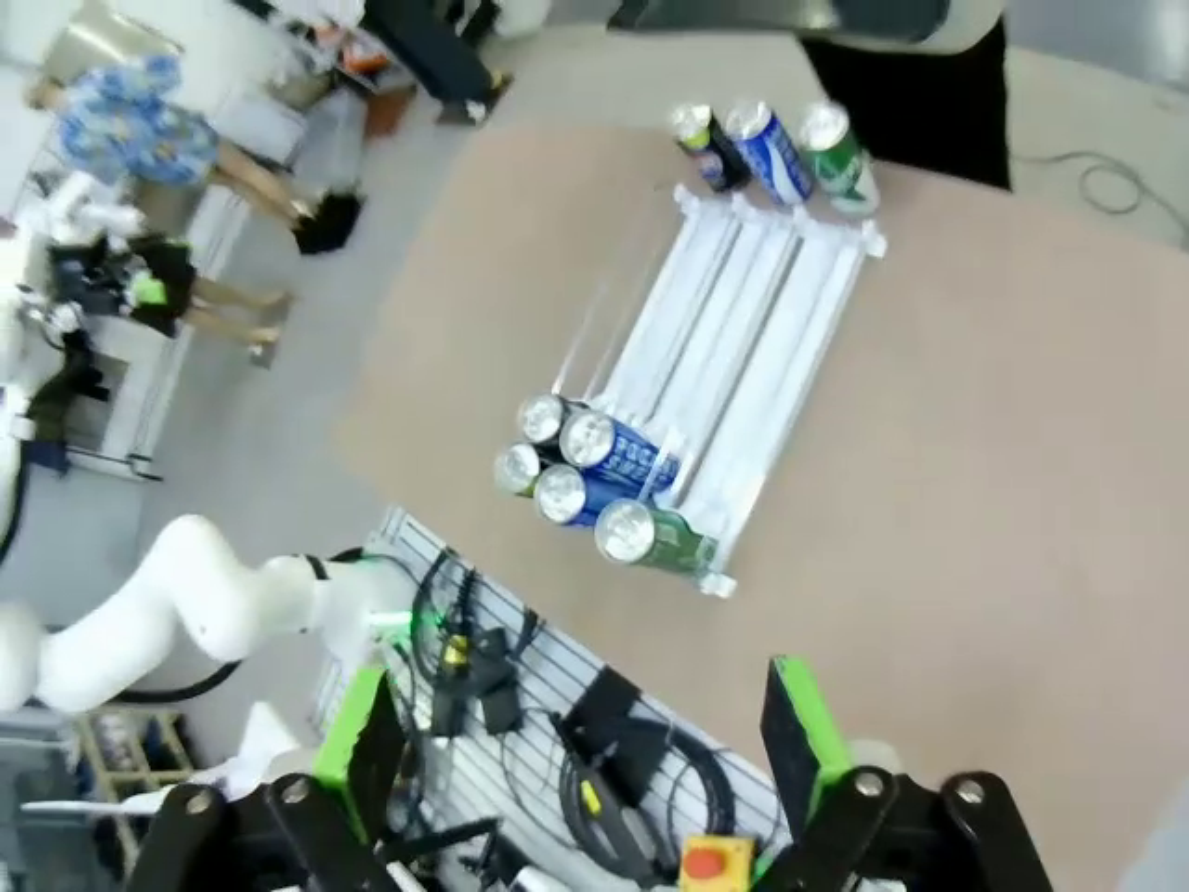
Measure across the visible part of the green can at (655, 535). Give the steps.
Physical size ≈ 4.4 cm
Edges: (651, 565), (660, 510)
Size in pixels = √((660 − 651)² + (565 − 510)²) = 56 px
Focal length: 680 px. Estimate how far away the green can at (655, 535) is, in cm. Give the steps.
Distance = focal length × physical size ÷ size in pixels = 680 × 4.4 ÷ 56 = 53.4 cm
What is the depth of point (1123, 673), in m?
0.409
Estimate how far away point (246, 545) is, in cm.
287.3
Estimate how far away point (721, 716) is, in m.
0.600
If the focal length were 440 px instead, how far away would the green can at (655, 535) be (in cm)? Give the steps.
Distance = focal length × physical size ÷ size in pixels = 440 × 4.4 ÷ 56 = 34.6 cm
